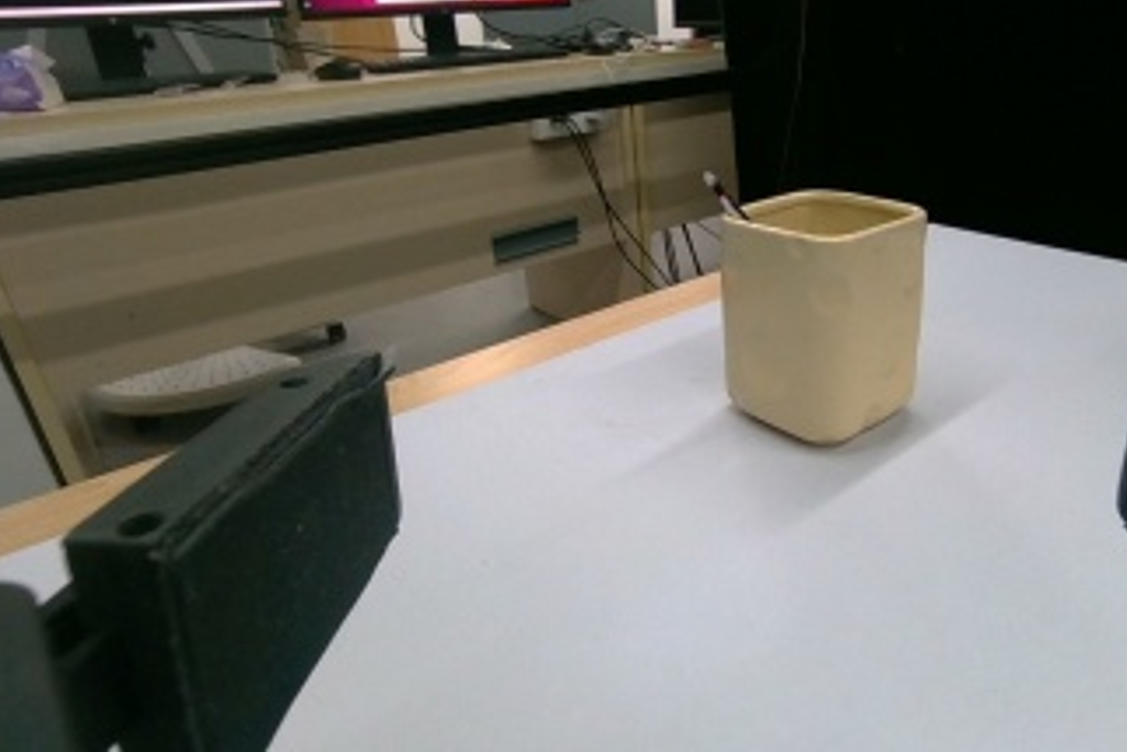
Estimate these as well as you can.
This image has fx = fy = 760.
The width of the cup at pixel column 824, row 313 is ten centimetres.
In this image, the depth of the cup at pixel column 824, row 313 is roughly thirty-four centimetres.
